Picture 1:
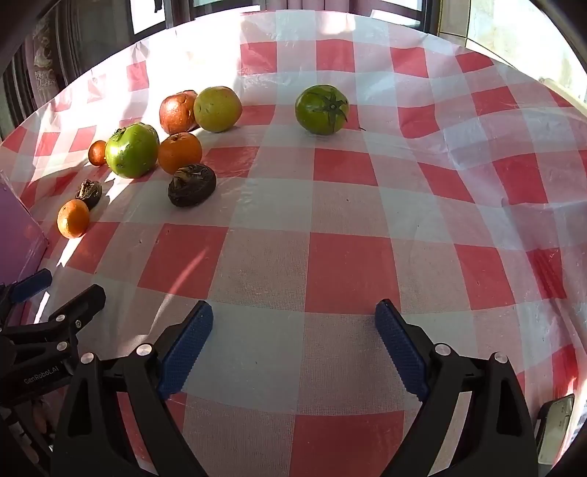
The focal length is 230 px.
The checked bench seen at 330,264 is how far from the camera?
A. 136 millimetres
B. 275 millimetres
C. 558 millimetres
A. 136 millimetres
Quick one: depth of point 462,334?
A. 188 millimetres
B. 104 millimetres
B. 104 millimetres
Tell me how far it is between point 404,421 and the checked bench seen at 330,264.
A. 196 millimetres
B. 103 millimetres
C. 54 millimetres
B. 103 millimetres
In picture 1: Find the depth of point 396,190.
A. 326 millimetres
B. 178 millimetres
B. 178 millimetres
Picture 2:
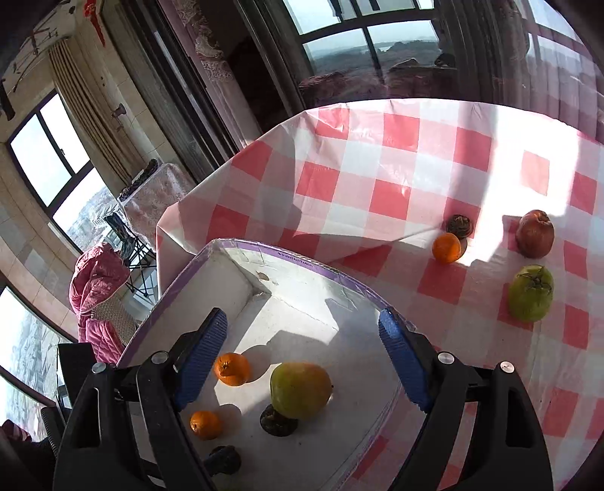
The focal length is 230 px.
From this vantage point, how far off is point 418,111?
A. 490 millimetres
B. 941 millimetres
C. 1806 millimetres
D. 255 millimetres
D. 255 millimetres
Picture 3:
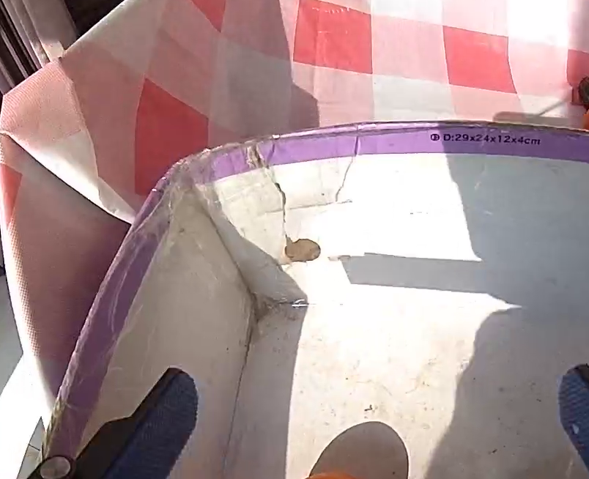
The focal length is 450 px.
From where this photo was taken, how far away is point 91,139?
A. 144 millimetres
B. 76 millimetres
A. 144 millimetres
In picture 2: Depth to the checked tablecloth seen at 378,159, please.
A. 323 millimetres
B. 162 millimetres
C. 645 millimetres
A. 323 millimetres
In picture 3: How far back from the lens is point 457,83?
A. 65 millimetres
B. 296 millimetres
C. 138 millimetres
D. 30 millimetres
B. 296 millimetres
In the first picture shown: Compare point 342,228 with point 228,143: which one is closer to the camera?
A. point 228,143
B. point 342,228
B. point 342,228
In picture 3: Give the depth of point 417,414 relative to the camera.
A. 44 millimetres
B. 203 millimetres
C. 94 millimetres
B. 203 millimetres
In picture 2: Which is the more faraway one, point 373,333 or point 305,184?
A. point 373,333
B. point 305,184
B. point 305,184
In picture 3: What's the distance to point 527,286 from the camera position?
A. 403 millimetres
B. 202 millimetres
B. 202 millimetres
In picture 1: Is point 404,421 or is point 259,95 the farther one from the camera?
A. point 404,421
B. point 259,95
B. point 259,95
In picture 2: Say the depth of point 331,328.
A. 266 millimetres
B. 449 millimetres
A. 266 millimetres
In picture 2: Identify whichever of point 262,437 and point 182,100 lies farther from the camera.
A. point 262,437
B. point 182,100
B. point 182,100
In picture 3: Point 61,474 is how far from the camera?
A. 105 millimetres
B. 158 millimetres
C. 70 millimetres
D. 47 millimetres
C. 70 millimetres
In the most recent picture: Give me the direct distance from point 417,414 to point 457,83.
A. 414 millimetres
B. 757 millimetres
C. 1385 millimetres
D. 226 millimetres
D. 226 millimetres
